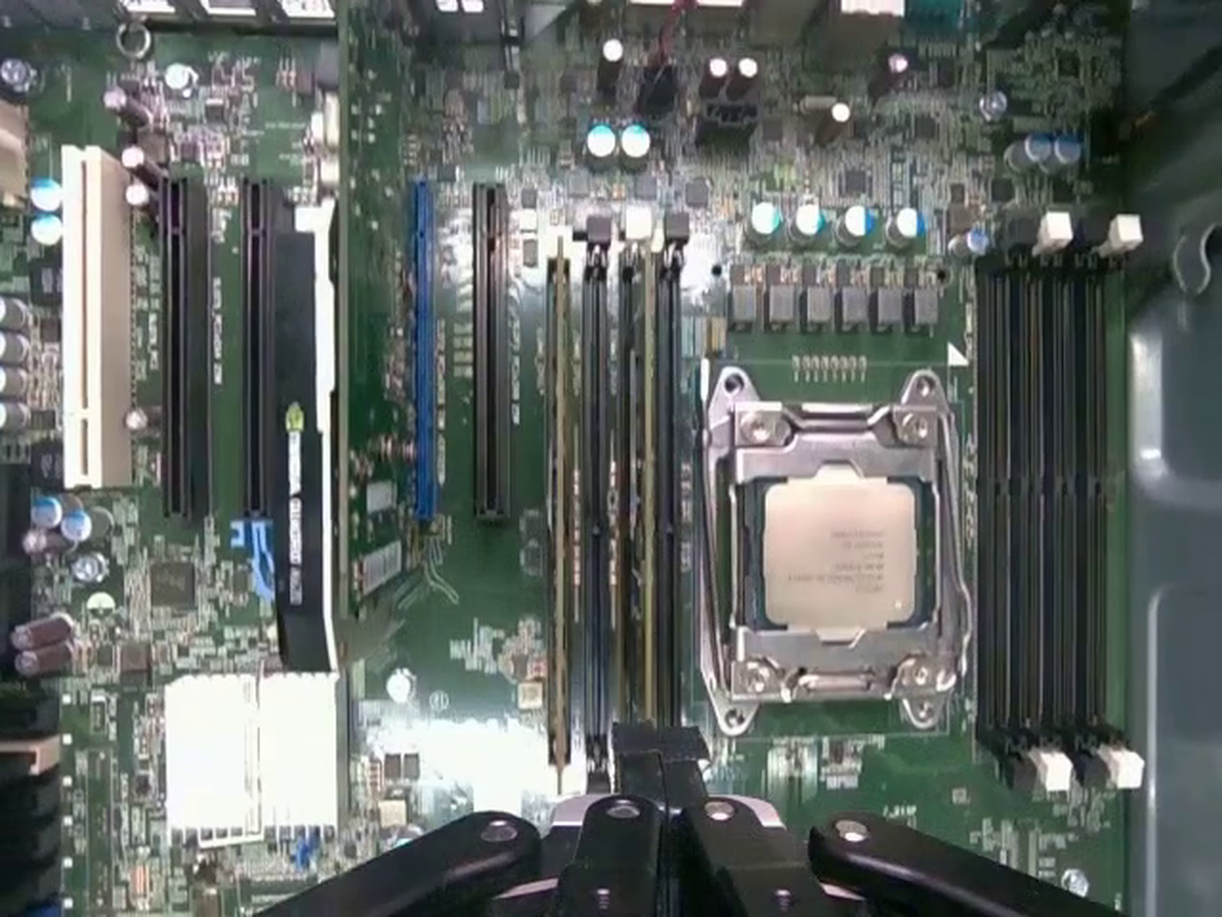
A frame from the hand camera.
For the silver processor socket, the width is 4.4 cm.
